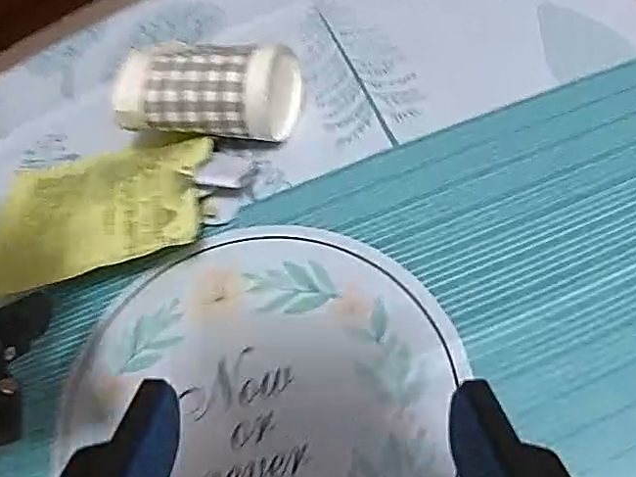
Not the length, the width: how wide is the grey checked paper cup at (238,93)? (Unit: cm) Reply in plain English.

The width of the grey checked paper cup at (238,93) is 4.7 centimeters.

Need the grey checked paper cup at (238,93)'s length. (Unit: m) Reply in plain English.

Based on the photo, the length of the grey checked paper cup at (238,93) is estimated at 0.105 meters.

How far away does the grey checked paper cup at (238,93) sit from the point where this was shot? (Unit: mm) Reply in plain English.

Seen from the camera, the grey checked paper cup at (238,93) lies at a depth of 292 millimeters.

